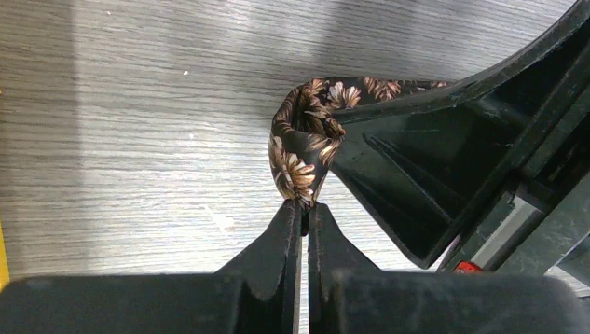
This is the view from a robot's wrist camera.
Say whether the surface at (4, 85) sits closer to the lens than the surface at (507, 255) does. No.
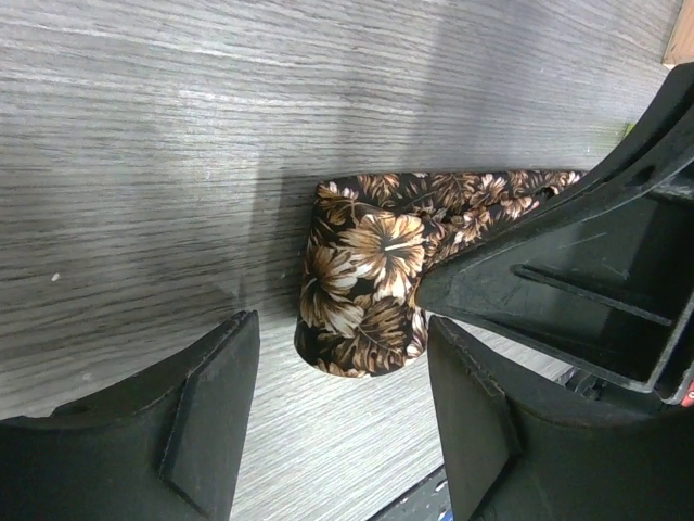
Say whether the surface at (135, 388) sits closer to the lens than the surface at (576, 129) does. Yes.
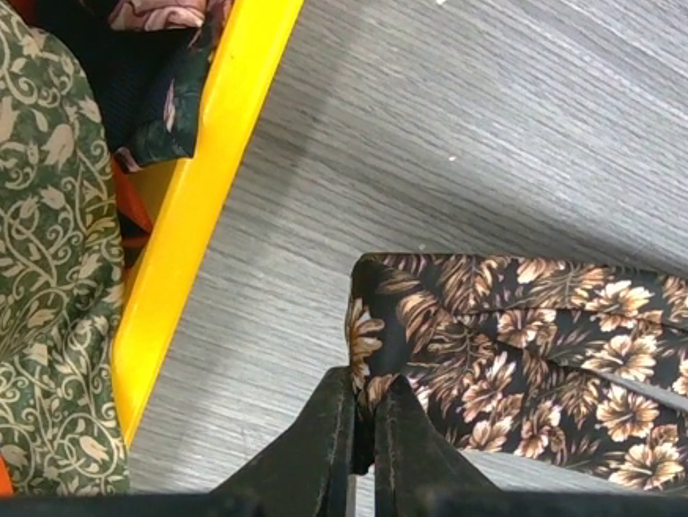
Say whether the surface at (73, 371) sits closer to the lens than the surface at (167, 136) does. No.
